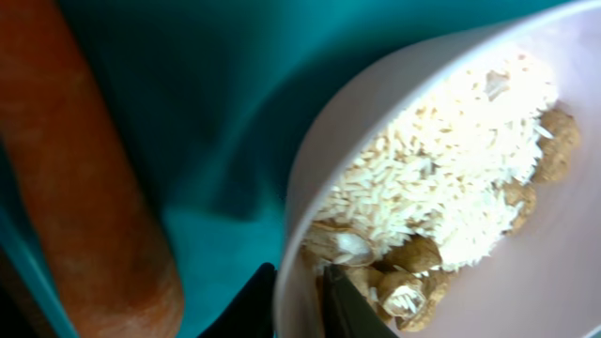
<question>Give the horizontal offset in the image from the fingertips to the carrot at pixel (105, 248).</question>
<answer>4.6 cm left</answer>
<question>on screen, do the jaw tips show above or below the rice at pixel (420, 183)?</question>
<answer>below</answer>
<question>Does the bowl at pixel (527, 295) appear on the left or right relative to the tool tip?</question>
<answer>right</answer>
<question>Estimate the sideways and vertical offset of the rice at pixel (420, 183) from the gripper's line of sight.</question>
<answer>4.0 cm right, then 2.4 cm up</answer>
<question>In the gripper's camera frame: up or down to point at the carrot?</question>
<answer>up</answer>
